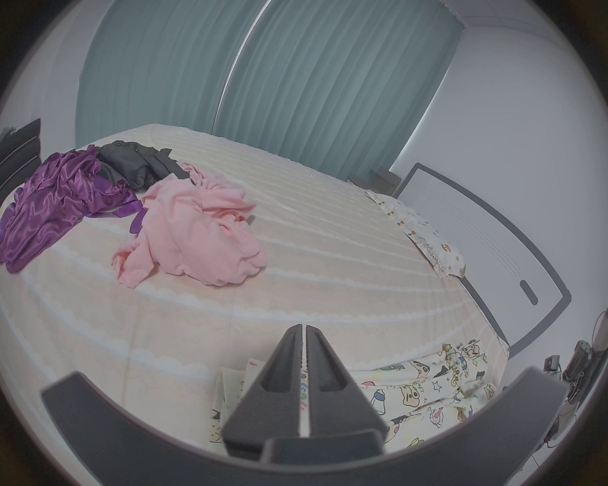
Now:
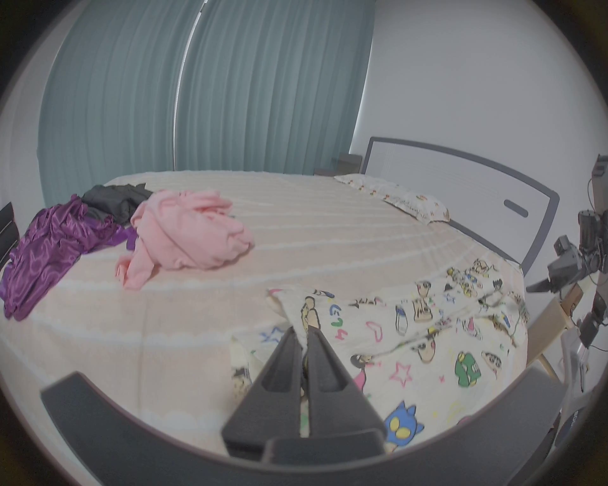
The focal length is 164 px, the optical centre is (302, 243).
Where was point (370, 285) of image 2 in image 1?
[367, 348]
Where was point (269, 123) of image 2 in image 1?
[320, 115]
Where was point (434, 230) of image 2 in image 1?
[446, 287]
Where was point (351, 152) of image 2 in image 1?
[391, 170]
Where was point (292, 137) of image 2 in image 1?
[338, 136]
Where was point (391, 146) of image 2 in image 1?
[433, 180]
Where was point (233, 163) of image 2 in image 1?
[271, 142]
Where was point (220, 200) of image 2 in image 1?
[243, 203]
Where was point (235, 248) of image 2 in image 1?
[244, 273]
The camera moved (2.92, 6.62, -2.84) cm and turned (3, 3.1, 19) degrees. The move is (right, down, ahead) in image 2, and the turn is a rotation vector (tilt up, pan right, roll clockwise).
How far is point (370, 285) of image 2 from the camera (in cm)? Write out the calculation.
Same point in image 1: (367, 348)
Lens distortion: too large to triangulate
Estimated depth ≈ 23.9 cm
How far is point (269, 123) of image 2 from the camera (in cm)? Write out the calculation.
Same point in image 1: (320, 115)
Lens distortion: too large to triangulate
Estimated depth ≈ 118.3 cm
